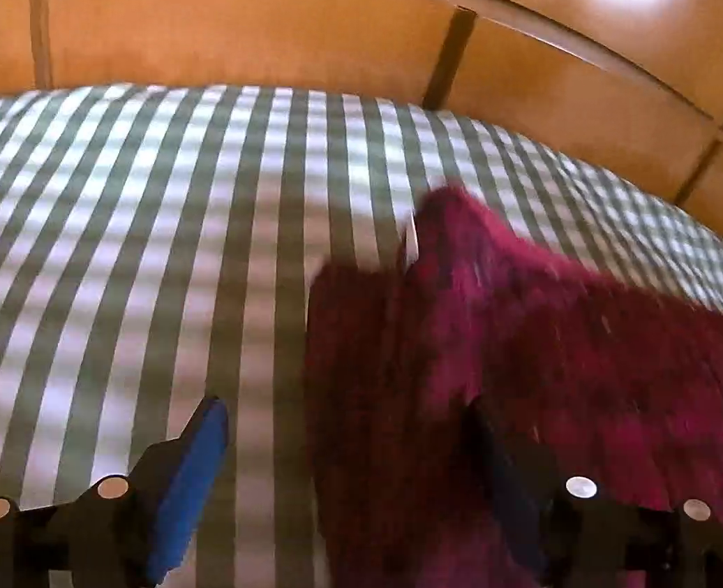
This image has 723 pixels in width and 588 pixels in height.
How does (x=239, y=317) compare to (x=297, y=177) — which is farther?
(x=297, y=177)

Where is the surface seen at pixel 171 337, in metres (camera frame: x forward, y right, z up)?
(0.180, -0.086, -0.020)

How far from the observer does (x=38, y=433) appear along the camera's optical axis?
132 millimetres

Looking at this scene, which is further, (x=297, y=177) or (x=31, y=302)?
(x=297, y=177)

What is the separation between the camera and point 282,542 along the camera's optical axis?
0.138 meters

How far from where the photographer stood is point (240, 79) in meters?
0.350

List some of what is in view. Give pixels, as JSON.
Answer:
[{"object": "fuzzy magenta garment", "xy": [592, 387]}]

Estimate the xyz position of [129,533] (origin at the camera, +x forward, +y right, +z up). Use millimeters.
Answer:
(63, -43, -45)

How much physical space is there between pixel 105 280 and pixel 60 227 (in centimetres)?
5.6

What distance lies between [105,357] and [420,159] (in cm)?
25.4

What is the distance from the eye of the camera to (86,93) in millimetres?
281

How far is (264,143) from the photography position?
28.4 cm

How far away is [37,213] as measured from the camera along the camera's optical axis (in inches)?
7.95

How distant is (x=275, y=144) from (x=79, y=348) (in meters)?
0.191

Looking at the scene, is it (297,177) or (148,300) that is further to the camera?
(297,177)

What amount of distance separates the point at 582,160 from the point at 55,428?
0.530m

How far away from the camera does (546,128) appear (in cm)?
40.8

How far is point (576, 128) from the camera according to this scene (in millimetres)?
408
